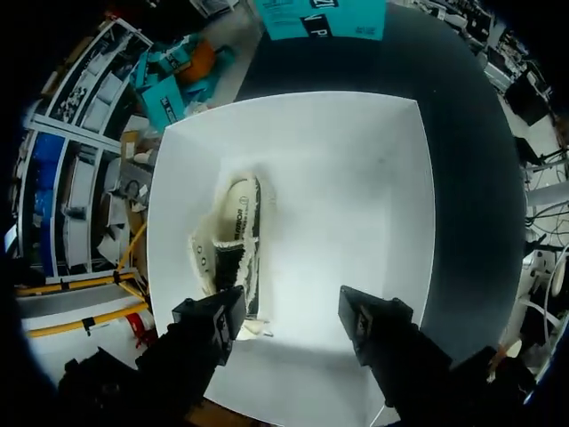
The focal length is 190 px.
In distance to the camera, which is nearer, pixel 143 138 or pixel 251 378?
pixel 251 378

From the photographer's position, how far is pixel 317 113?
0.569 ft

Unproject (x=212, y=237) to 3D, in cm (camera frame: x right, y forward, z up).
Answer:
(-10.9, 24.9, -2.4)

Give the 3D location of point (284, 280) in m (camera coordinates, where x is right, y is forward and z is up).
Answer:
(-0.010, 0.280, -0.094)

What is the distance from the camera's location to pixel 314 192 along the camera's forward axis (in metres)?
0.28

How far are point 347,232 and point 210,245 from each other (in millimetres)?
193

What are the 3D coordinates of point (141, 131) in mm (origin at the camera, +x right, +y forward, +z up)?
(-1287, 1107, 769)

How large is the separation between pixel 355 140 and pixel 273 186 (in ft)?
0.47

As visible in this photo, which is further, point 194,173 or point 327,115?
point 194,173

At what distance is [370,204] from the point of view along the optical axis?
0.26 m

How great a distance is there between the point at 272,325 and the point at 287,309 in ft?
0.14

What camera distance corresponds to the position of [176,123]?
189mm

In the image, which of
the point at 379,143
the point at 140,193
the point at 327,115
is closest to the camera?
the point at 327,115

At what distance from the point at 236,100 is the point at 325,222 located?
1.016 feet

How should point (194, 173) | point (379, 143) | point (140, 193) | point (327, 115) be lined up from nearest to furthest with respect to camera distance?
point (327, 115), point (379, 143), point (194, 173), point (140, 193)

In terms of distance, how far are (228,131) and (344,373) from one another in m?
0.43

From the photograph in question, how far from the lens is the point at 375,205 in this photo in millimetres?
254

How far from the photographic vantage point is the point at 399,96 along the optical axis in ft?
0.81

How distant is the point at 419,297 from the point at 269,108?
0.23 metres

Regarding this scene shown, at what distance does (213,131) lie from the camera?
8.65 inches

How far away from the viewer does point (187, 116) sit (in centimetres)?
120.8

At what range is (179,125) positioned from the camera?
7.61 inches

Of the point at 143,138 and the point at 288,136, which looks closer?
the point at 288,136
